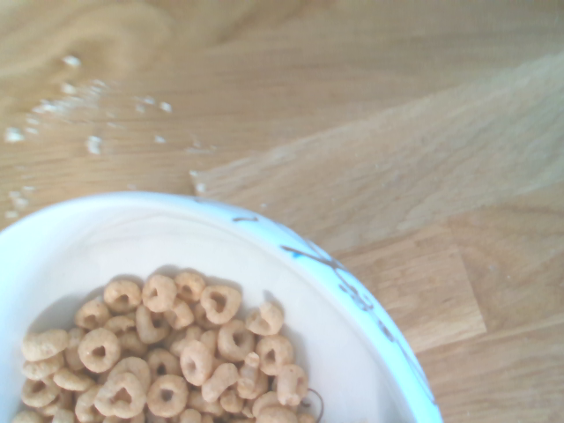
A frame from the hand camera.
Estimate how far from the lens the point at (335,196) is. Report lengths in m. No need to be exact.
Around 0.23 meters.
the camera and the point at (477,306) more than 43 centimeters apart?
No
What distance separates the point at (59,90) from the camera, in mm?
Depth: 242 millimeters.
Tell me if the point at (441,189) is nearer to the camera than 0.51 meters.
Yes
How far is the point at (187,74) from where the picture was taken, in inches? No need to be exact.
Approximately 9 inches.
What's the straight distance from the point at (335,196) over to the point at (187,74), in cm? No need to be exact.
Looks like 8 centimeters.
